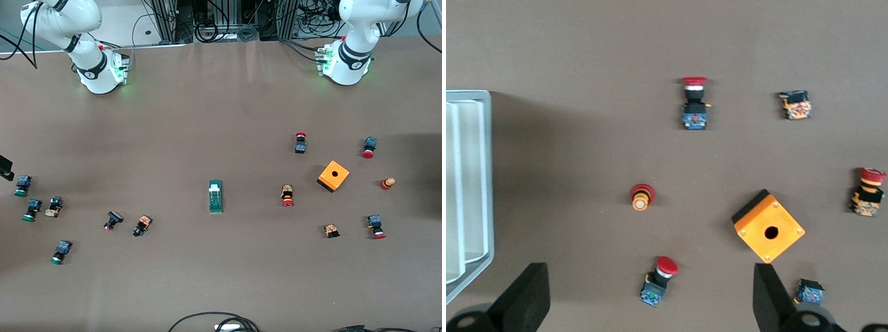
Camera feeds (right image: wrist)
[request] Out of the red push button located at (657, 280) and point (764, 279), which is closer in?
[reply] Point (764, 279)
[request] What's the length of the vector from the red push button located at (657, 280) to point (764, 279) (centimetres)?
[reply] 47.4 cm
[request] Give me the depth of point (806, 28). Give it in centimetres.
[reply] 51.4 cm
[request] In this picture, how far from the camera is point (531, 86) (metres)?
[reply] 0.540 m
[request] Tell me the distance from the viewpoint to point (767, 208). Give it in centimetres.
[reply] 51.5 cm
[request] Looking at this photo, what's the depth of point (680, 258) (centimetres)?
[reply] 60.2 cm
